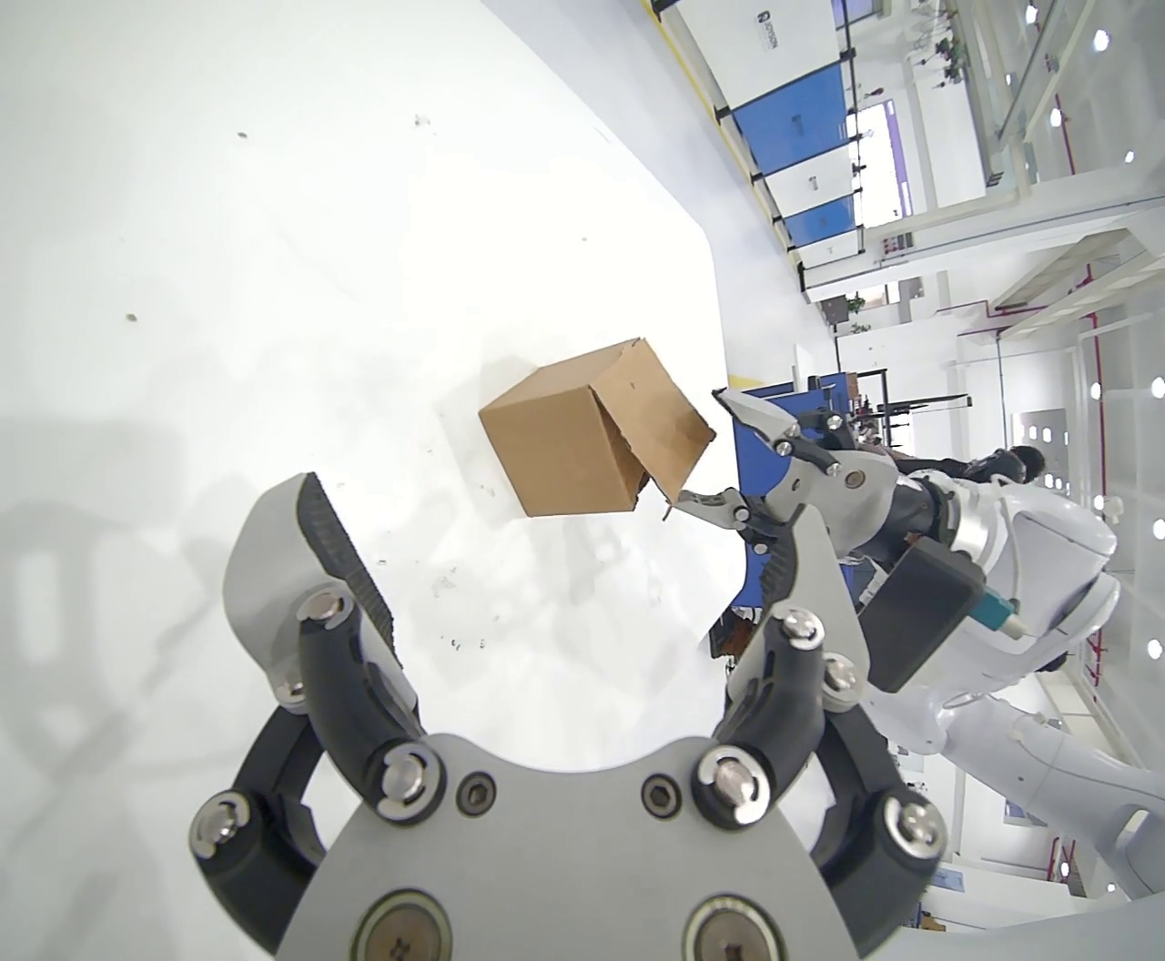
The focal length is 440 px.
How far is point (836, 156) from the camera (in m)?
3.918
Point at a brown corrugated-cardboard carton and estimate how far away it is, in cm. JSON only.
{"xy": [580, 435], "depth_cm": 24.2}
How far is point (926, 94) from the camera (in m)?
4.249
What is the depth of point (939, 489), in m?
0.258
